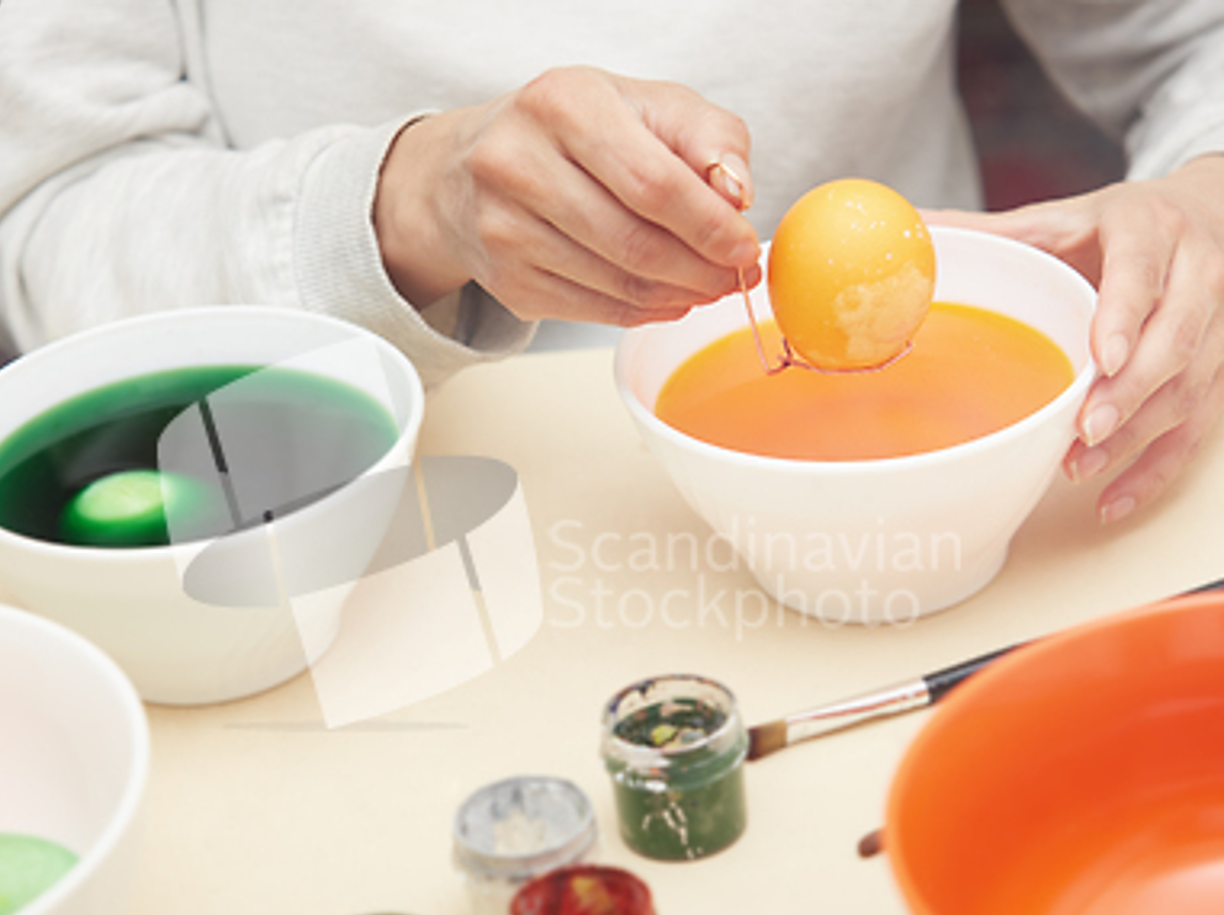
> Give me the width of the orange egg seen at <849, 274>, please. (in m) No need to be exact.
About 0.05 m.
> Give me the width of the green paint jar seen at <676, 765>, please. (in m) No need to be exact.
About 0.03 m.
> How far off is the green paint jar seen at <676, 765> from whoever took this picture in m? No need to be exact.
About 0.56 m.
